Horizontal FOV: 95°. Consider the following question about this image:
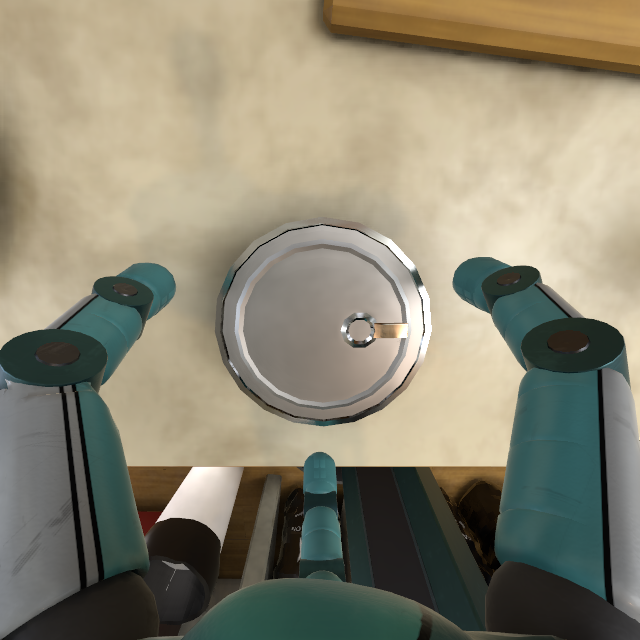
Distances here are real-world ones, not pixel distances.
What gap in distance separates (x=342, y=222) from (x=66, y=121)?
180mm

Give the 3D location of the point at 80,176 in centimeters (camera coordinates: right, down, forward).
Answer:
(-14.8, -8.9, 18.0)

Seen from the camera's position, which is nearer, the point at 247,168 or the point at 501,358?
the point at 247,168

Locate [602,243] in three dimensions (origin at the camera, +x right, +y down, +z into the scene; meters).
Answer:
(0.183, -0.050, 0.189)

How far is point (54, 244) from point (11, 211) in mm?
31

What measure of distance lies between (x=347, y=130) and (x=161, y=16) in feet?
0.386

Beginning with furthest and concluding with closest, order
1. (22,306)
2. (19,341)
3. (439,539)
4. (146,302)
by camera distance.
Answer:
(439,539) > (22,306) > (146,302) > (19,341)

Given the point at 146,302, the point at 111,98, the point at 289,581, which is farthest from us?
the point at 111,98

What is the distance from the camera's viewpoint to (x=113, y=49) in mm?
164

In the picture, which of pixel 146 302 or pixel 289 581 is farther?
pixel 146 302

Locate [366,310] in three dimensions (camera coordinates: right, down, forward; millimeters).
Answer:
(24, -5, 149)

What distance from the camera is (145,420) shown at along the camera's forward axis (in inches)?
8.74

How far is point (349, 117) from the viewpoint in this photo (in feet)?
0.563

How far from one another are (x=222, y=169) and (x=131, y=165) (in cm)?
5.6

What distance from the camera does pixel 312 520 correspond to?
5.42 inches

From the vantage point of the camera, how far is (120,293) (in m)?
0.092

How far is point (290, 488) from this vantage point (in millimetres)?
1327

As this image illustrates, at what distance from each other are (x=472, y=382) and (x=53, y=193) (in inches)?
12.10

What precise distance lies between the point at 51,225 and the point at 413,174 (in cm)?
23.2

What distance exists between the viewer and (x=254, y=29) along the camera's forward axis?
0.528 feet

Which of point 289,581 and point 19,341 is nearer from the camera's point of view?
point 289,581

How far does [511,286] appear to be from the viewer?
3.66 inches

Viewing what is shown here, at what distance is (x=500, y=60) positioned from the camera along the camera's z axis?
16.4 centimetres
